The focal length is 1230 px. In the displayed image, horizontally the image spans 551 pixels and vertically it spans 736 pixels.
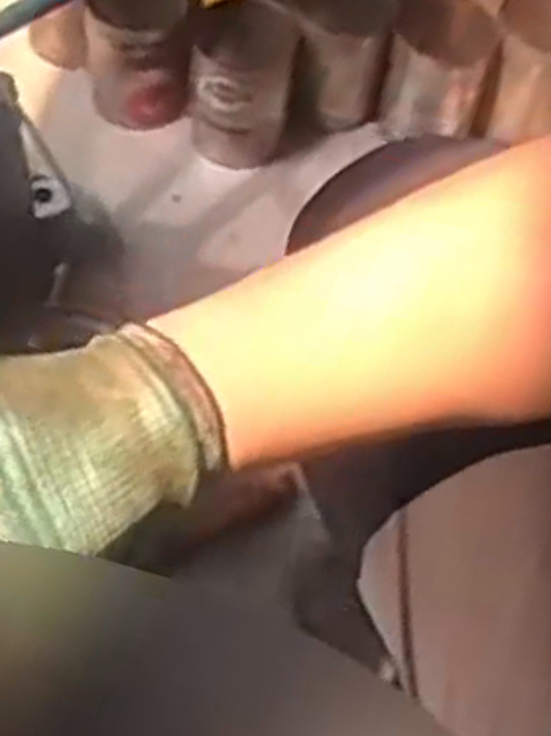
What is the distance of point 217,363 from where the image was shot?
397 mm

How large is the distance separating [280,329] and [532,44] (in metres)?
0.731

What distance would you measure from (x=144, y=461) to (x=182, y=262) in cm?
74.9

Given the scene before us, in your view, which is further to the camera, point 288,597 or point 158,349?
point 288,597

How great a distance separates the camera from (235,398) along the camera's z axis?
397 millimetres

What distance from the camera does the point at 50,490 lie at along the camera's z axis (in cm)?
33.8

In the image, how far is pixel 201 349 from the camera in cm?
39.9

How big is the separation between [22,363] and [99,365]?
0.075 feet

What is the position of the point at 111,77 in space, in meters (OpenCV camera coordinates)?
(-0.148, -0.261, 1.096)

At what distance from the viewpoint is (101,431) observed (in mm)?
351

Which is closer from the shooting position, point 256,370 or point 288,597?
point 256,370

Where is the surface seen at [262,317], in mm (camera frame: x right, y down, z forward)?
(-4, -16, 390)

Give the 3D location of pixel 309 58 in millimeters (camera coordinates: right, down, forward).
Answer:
(29, -267, 1055)

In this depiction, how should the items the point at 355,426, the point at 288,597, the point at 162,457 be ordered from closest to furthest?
1. the point at 162,457
2. the point at 355,426
3. the point at 288,597

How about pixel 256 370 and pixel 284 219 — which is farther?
pixel 284 219

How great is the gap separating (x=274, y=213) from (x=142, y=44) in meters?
0.189

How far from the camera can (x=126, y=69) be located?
42.67 inches

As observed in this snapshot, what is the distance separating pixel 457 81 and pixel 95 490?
82.9cm

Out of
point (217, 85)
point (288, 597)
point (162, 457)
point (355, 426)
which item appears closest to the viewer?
point (162, 457)

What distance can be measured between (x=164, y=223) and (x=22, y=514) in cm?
79.2

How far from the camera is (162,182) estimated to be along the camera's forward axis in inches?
46.90

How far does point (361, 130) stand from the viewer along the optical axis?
1152mm

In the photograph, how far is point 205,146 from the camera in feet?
3.726
